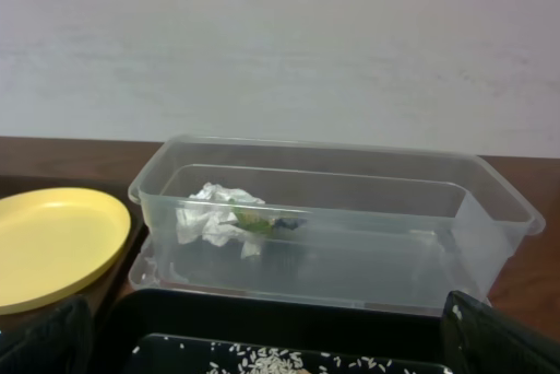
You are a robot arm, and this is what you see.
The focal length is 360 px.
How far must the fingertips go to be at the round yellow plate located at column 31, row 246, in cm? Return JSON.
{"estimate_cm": 35.6}
